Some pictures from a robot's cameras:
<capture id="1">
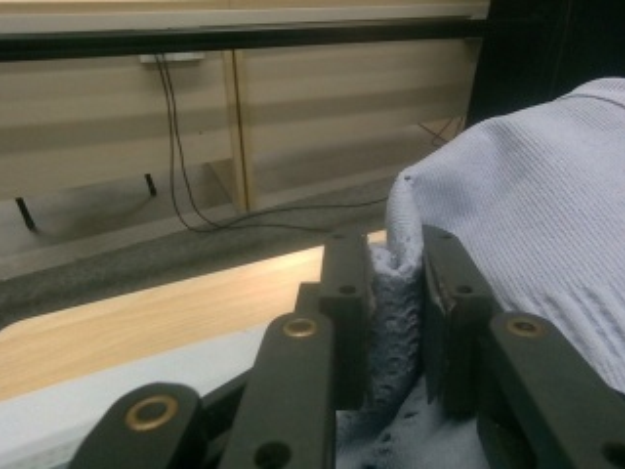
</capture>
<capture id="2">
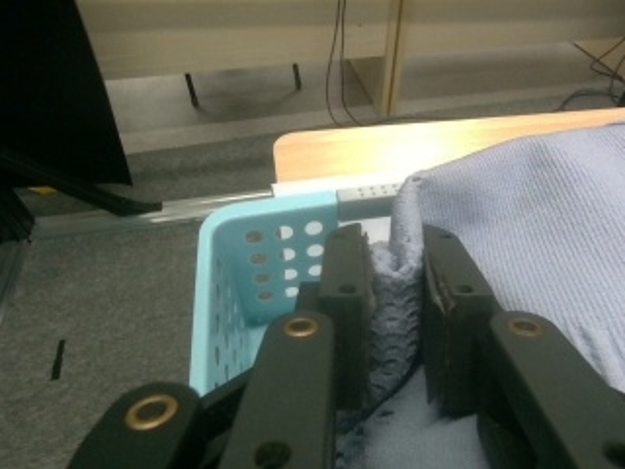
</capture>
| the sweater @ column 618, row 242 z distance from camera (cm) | 10.1 |
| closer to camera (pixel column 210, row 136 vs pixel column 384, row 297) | pixel column 384, row 297 |
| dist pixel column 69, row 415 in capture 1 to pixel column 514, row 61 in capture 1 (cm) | 138.8 |
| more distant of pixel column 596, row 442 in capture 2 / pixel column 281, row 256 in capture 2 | pixel column 281, row 256 in capture 2 |
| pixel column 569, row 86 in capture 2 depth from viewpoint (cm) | 174.0 |
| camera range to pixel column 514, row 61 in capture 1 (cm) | 124.2 |
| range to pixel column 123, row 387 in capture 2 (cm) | 91.6 |
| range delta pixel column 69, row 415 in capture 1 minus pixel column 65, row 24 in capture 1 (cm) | -54.2 |
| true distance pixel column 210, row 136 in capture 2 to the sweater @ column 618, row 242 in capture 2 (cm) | 150.3 |
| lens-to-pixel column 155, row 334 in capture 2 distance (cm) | 99.3 |
